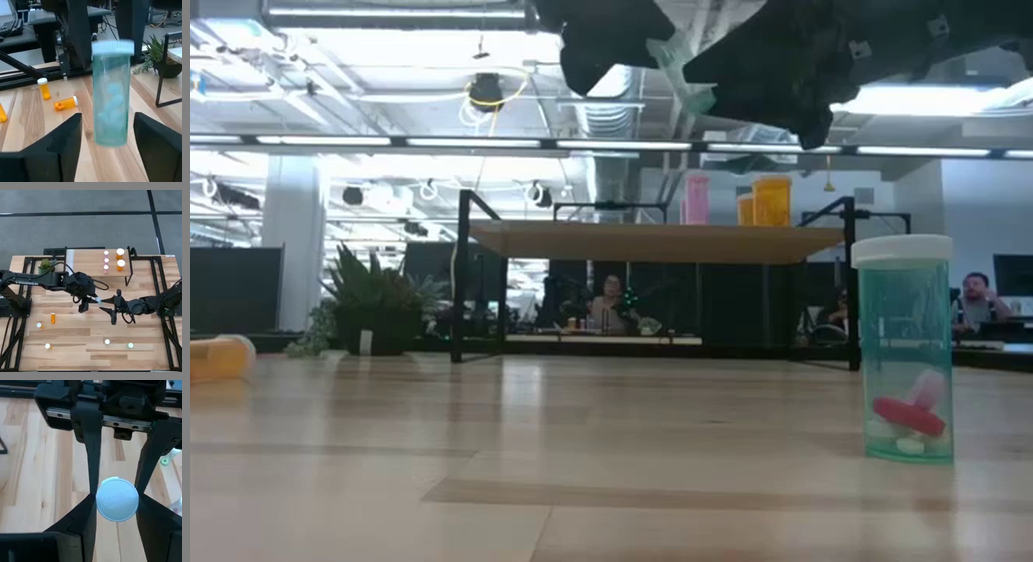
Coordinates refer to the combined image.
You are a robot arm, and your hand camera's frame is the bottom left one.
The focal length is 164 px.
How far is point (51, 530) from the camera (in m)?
0.06
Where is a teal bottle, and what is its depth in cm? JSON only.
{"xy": [117, 499], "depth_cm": 9.6}
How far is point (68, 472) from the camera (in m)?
0.37
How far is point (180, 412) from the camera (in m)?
0.55
